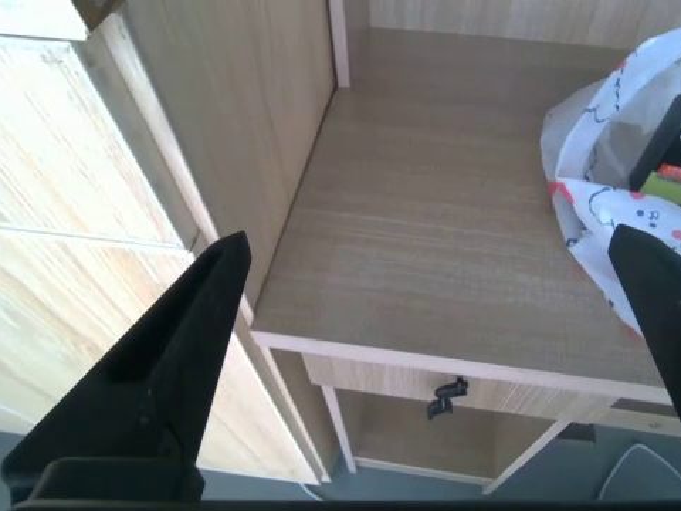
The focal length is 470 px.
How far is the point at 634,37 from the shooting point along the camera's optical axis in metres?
0.569

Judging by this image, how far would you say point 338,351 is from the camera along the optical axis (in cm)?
38.4

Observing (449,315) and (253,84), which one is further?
(449,315)

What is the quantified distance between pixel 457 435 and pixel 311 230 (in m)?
0.605

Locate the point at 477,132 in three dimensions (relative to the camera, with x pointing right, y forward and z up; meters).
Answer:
(0.151, 0.504, 0.135)

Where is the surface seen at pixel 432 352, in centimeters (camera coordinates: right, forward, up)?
(7.3, 36.2, -7.6)

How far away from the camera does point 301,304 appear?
1.301 ft

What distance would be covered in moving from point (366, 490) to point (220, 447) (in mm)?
360

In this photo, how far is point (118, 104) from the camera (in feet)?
0.721

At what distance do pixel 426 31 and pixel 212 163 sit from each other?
17.83 inches

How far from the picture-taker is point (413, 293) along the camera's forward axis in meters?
0.394

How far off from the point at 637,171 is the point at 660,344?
0.401 m

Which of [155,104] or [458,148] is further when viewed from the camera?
[458,148]

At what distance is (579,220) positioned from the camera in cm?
38.1

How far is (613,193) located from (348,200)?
0.233m

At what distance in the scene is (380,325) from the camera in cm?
37.9

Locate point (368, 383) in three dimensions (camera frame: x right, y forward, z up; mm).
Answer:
(29, 475, -131)

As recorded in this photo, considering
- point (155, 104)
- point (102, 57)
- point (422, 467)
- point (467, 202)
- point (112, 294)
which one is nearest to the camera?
point (102, 57)

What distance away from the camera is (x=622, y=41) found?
57.5cm

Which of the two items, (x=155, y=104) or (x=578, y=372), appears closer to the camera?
(x=155, y=104)

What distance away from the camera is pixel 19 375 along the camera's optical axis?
593mm

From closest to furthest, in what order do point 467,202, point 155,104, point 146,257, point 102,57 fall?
point 102,57, point 155,104, point 146,257, point 467,202

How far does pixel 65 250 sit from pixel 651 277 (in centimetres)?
33.5
